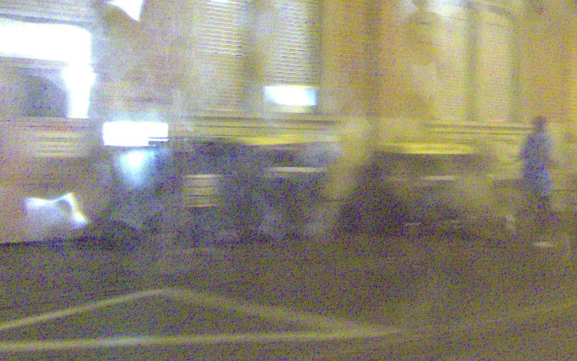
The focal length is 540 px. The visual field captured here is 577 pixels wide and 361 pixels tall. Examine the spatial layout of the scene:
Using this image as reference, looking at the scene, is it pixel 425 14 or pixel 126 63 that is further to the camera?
pixel 425 14

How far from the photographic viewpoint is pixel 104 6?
23.2 ft

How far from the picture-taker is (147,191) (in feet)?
22.7

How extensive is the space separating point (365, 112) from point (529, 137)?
2.66 metres

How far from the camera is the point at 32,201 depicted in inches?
280

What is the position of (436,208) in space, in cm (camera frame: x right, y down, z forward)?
(222, 41, 783)

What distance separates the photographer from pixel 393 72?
8546 mm

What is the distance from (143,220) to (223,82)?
214 cm

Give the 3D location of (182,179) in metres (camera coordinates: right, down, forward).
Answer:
(-1.22, -0.02, 6.53)

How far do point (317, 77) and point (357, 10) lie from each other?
126 cm

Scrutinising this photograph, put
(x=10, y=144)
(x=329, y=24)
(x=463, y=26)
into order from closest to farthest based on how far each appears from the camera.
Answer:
(x=10, y=144) < (x=329, y=24) < (x=463, y=26)

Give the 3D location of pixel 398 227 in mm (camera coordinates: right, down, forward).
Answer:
(1708, 706, 8173)

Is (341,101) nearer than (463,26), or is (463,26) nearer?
(341,101)

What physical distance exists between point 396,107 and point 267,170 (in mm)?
2666

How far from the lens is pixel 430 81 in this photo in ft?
29.1

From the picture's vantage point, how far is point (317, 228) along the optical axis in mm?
7950

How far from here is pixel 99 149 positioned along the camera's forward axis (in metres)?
7.30

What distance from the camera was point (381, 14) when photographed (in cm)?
836

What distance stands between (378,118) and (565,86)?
4629mm

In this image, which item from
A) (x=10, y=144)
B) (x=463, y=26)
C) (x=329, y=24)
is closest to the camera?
(x=10, y=144)

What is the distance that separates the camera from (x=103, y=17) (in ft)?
23.2

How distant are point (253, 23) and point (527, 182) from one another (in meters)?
4.47
